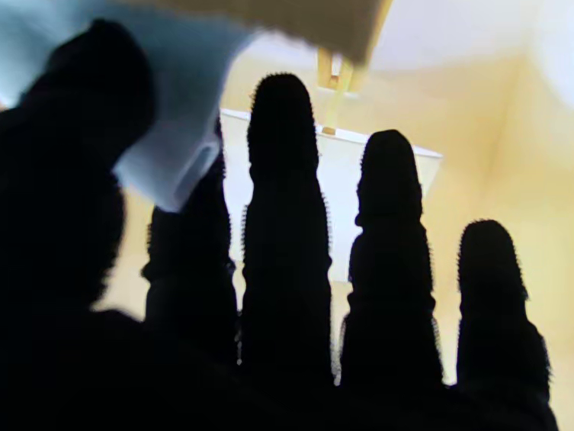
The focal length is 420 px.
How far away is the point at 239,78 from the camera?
1.341 feet

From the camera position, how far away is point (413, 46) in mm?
392

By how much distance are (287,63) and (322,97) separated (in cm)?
4.7

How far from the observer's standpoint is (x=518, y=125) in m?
0.404

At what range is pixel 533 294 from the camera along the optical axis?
0.458m

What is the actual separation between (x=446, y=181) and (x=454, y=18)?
157 mm

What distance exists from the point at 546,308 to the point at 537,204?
121 millimetres

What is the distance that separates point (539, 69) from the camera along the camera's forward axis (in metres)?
0.390

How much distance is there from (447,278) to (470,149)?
0.146 meters

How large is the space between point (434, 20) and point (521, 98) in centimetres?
11.3

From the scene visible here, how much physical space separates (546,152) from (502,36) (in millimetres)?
121

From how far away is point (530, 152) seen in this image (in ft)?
1.347

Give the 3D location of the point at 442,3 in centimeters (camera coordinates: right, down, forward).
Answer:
(14.4, -19.7, 37.9)

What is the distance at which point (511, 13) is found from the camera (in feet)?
1.242

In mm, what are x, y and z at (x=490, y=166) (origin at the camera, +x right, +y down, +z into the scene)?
(204, -50, 420)

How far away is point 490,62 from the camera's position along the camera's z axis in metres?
0.392

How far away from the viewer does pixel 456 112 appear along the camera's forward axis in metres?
0.408

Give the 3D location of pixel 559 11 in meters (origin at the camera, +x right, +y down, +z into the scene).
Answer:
(0.251, -0.188, 0.375)
